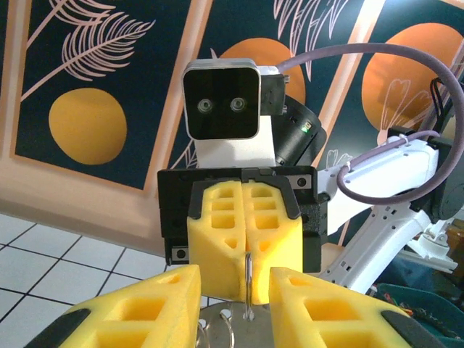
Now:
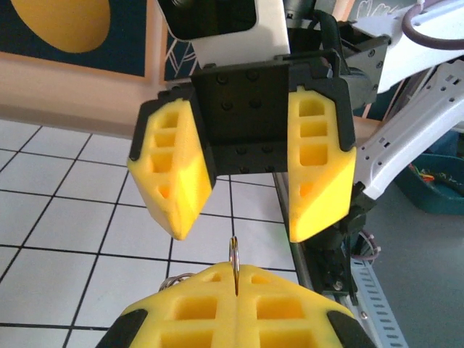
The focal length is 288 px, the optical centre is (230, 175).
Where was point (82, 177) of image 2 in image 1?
[61, 277]
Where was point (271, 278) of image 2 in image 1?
on the gripper
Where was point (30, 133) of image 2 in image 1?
[22, 229]
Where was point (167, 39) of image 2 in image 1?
[169, 161]
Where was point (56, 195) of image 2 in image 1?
[29, 293]
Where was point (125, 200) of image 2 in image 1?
hidden
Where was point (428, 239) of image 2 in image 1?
out of view
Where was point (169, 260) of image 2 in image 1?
out of view
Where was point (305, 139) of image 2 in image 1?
moved
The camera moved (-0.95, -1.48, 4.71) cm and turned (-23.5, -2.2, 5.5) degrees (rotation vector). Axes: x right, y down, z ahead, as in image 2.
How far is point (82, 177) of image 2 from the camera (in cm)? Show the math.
In image 1: (61, 277)
Lens distortion: small
With the camera's turn undone = (61, 277) rotated by (23.5, 2.2, -5.5) degrees = (90, 168)
Parallax in y = 168 - 177 = -9 px, too small to triangulate
Depth: about 51.2 cm
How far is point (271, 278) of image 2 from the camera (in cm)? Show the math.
In image 1: it moves with the camera, so can't triangulate
Depth: about 8.0 cm
